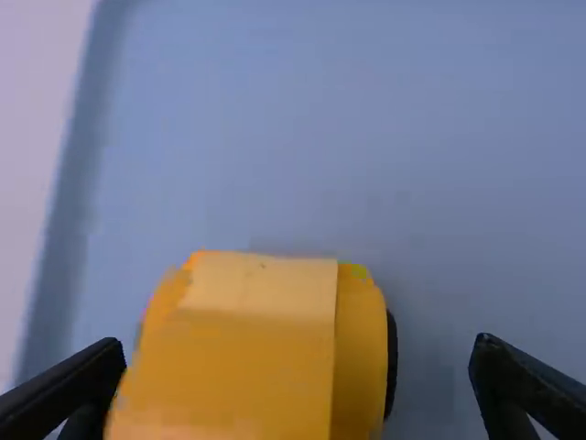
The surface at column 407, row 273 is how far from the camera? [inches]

approximately 4.4 inches

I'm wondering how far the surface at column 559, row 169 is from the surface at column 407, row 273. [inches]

approximately 2.4 inches

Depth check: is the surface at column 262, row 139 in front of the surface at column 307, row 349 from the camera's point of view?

no

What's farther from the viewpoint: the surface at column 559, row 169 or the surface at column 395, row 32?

the surface at column 395, row 32

